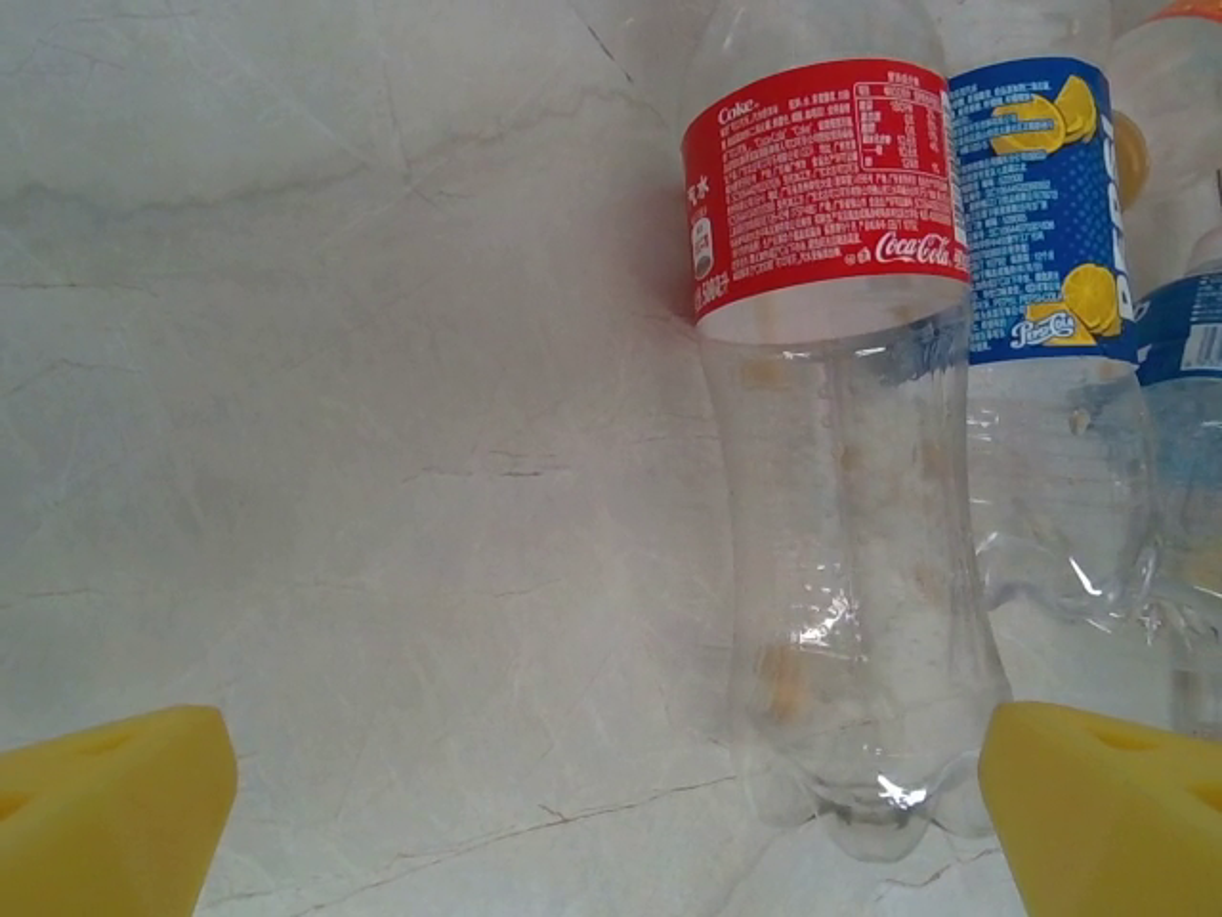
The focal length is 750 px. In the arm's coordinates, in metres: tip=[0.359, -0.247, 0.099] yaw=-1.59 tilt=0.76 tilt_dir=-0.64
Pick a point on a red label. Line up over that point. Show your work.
Red label: at (821, 176)
Where the gripper would land: (427, 671)
Offset right in the image: about 0.066 m
Offset up in the image: about 0.103 m
Image right, in the arm's axes = (cos(yaw), sin(yaw)) = (cos(-1.59), sin(-1.59)) = (-0.019, -1.000)
Image up, in the arm's axes = (-sin(yaw), cos(yaw)) = (1.000, -0.019)
Move = offset right * image right + offset up * image up = 0.066 * (-0.019, -1.000) + 0.103 * (1.000, -0.019) = (0.102, -0.068) m
New position = tip + move = (0.359, -0.247) + (0.102, -0.068) = (0.461, -0.315) m
Distance to move = sqrt(0.102^2 + (-0.068)^2) = 0.123 m
Already lined up (within 0.02 m)? 0.123 >= 0.02, so no
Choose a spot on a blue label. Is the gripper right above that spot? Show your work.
Blue label: at (1033, 119)
Where the gripper would land: (427, 671)
Offset right in the image: about 0.133 m
Offset up in the image: about 0.134 m
Image right, in the arm's axes = (cos(yaw), sin(yaw)) = (cos(-1.59), sin(-1.59)) = (-0.019, -1.000)
Image up, in the arm's axes = (-sin(yaw), cos(yaw)) = (1.000, -0.019)
Move = offset right * image right + offset up * image up = 0.133 * (-0.019, -1.000) + 0.134 * (1.000, -0.019) = (0.131, -0.136) m
New position = tip + move = (0.359, -0.247) + (0.131, -0.136) = (0.490, -0.383) m
Distance to move = sqrt(0.131^2 + (-0.136)^2) = 0.189 m
Lined up (within 0.02 m)? 0.189 >= 0.02, so no
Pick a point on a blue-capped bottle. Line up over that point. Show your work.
Blue-capped bottle: at (1058, 425)
Where the gripper would land: (427, 671)
Offset right in the image: about 0.162 m
Offset up in the image: about 0.059 m
Image right, in the arm's axes = (cos(yaw), sin(yaw)) = (cos(-1.59), sin(-1.59)) = (-0.019, -1.000)
Image up, in the arm's axes = (-sin(yaw), cos(yaw)) = (1.000, -0.019)
Move = offset right * image right + offset up * image up = 0.162 * (-0.019, -1.000) + 0.059 * (1.000, -0.019) = (0.056, -0.163) m
New position = tip + move = (0.359, -0.247) + (0.056, -0.163) = (0.415, -0.410) m
Distance to move = sqrt(0.056^2 + (-0.163)^2) = 0.172 m
Already lined up (within 0.02 m)? 0.172 >= 0.02, so no
